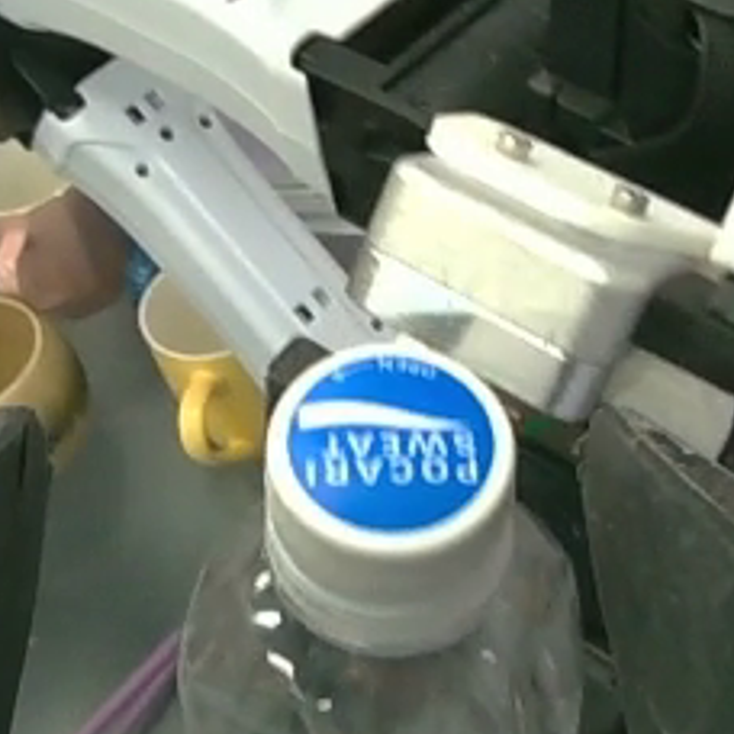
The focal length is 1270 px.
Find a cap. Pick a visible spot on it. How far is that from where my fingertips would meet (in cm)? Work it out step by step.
Where the fingertips would meet: pixel (303, 426), depth ≈ 14.9 cm
Cap: pixel (387, 458), depth ≈ 14.1 cm
Forward = object depth - fingertip depth = 14.1 - 14.9 = -0.8 cm
Right of the fingertips ≈ 0.9 cm
Down from the fingertips ≈ 0.3 cm
Distance = sqrt(forward^2 + right^2 + down^2) = sqrt((-0.8)^2 + 0.9^2 + 0.3^2) = 1.2 cm
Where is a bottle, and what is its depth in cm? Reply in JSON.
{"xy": [381, 680], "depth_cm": 15.6}
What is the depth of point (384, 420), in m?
0.144
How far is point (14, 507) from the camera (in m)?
0.133
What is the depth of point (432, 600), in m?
0.141
